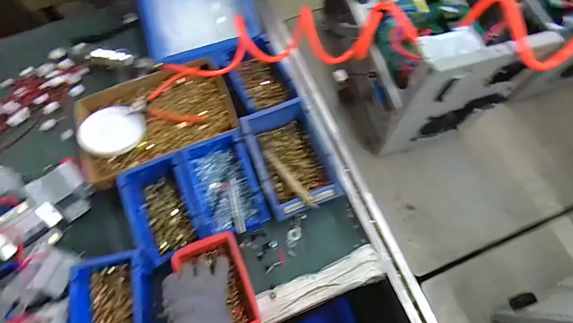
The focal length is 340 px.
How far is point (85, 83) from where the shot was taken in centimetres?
73.4

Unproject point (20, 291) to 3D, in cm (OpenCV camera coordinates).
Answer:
(-38.3, 18.6, 49.9)

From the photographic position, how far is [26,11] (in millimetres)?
1498

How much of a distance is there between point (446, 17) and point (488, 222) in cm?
36.3

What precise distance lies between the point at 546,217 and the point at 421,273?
10.05 inches

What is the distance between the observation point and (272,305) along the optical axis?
545 millimetres

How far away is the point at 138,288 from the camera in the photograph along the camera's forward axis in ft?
1.643

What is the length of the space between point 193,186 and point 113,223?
18.1cm

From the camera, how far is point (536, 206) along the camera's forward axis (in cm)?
61.0

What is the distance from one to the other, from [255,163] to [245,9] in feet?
1.126

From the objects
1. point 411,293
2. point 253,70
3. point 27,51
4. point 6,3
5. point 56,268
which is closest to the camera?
point 56,268

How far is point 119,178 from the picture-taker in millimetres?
558

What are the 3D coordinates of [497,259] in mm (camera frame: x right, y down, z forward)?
(366, 169, 588)

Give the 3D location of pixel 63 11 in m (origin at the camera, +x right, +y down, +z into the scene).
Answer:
(-1.031, -0.694, 1.601)

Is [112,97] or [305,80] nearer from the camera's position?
[112,97]

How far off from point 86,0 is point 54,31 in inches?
40.58

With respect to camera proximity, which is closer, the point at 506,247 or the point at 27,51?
the point at 506,247

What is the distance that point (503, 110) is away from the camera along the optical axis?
2.219 feet

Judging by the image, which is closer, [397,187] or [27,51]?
[397,187]

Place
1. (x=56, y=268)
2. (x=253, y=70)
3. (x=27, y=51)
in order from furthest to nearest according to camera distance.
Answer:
1. (x=27, y=51)
2. (x=253, y=70)
3. (x=56, y=268)

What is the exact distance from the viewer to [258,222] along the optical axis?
56.7cm

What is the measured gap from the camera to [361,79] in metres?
0.714

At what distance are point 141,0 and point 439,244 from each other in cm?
75.8
